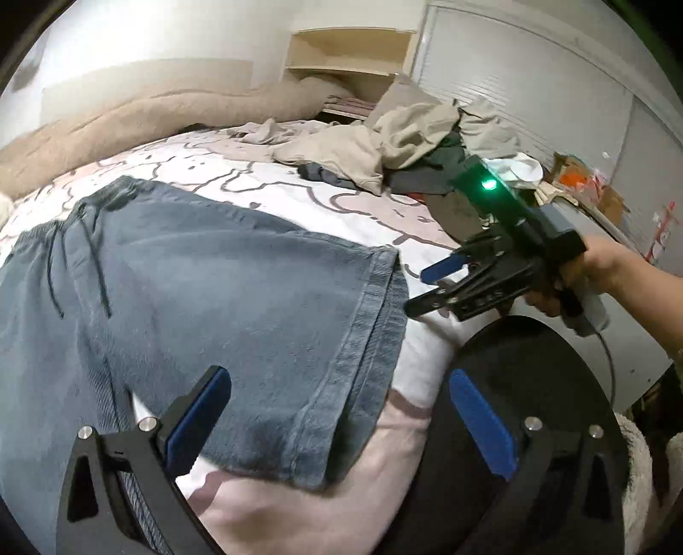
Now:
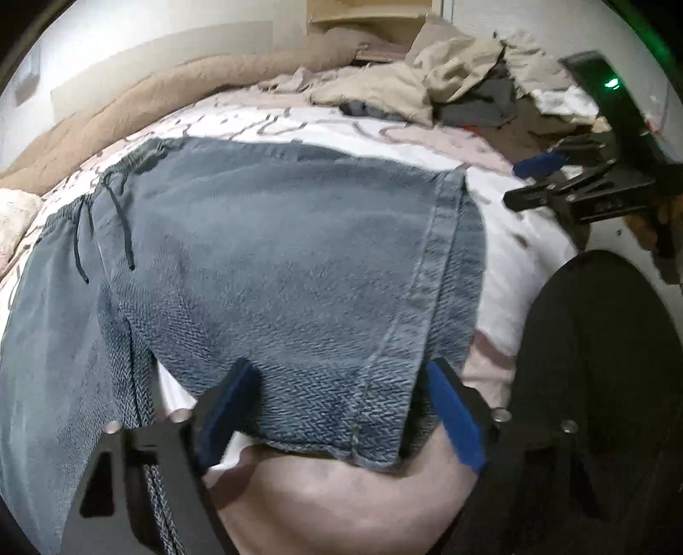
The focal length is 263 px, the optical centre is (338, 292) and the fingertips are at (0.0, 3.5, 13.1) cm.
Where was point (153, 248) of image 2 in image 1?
[127, 298]
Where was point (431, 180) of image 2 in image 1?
[367, 258]
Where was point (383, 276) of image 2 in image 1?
[317, 344]
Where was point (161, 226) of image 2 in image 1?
[133, 278]
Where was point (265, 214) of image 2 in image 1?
[225, 278]
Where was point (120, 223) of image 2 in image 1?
[93, 263]
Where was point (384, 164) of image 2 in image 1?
[329, 240]
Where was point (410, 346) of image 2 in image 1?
[334, 401]
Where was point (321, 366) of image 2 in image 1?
[267, 413]
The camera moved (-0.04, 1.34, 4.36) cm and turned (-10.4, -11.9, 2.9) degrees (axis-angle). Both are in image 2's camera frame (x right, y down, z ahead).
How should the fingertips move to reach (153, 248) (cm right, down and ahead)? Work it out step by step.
Match in image 1: (127, 298)
Lens distortion: too large to triangulate
Estimated depth: about 17.3 cm
Right of the camera: about -15.0 cm
Down from the camera: about -3.6 cm
Offset = (right, down, depth) - fingertips = (-15.0, -3.6, 17.3) - (0.0, 3.5, 13.1) = (-15.0, -7.1, 4.2) cm
Is that point where the fingertips would close? no
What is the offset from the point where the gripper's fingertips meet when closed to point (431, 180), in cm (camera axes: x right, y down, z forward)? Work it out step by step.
Match in image 1: (367, 258)
Lens distortion: too large to triangulate
Estimated depth: about 22.3 cm
Right of the camera: about 8.9 cm
Down from the camera: about -10.6 cm
Offset = (right, down, depth) - fingertips = (8.9, -10.6, 22.3) - (0.0, 3.5, 13.1) = (8.9, -14.1, 9.2) cm
Is that point where the fingertips would close? no
